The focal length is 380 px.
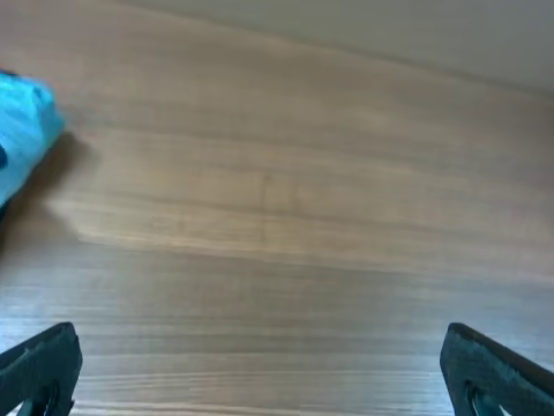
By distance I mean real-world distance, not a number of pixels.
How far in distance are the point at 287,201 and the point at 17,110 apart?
246 millimetres

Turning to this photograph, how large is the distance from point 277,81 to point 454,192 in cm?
26.2

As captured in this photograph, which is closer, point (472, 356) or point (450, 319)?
point (472, 356)

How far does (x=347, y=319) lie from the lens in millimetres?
323

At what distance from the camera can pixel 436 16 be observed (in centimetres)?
55.5

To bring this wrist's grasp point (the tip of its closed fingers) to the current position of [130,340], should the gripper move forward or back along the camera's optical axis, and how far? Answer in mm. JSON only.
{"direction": "forward", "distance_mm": 173}

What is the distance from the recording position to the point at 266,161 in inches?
16.00

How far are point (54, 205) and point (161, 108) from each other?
160mm

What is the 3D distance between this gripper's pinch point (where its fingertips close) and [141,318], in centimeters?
21.4

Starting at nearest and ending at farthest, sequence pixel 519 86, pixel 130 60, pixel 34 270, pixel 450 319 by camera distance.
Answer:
pixel 34 270, pixel 450 319, pixel 130 60, pixel 519 86

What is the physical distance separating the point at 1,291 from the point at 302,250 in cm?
24.2

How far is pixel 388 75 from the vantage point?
1.892 feet

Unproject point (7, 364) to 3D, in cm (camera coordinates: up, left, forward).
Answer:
(-3.0, 5.1, 6.9)

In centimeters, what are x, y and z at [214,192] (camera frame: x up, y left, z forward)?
(1.5, 6.1, 36.4)

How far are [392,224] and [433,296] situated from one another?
0.082 meters

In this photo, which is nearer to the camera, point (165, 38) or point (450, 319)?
point (450, 319)

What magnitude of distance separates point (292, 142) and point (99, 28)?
0.948 ft

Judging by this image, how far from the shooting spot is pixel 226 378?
0.886 feet

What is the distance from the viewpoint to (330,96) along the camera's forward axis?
1.659ft

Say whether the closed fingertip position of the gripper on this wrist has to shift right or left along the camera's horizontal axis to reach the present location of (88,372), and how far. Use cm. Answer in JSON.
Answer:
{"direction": "left", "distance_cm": 12.4}

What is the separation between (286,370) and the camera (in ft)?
0.936

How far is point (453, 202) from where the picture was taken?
1.462 ft

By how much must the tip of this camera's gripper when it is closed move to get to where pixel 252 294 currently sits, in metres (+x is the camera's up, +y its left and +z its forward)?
(-0.038, 0.017, 0.219)

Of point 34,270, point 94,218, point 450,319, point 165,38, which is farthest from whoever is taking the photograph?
point 165,38

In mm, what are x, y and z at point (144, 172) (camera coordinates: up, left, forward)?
(34, 127, 356)

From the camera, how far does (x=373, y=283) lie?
352mm

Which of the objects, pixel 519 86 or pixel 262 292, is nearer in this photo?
pixel 262 292
